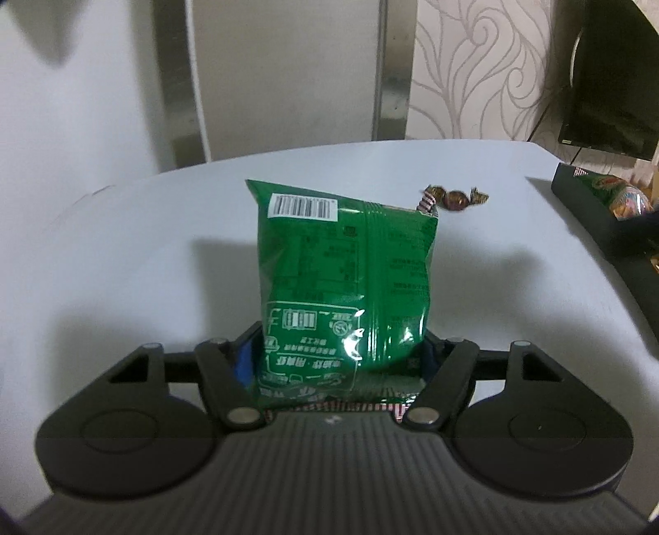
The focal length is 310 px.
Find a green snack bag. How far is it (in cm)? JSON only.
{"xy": [342, 268], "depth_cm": 12.3}
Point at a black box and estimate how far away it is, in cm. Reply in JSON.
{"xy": [585, 202], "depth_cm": 27.6}
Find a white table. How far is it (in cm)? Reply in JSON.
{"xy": [124, 247], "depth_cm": 24.2}
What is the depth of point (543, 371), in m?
0.072
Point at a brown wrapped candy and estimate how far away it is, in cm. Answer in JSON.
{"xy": [455, 200], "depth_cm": 28.4}
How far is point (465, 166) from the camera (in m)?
0.373
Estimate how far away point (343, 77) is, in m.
0.413
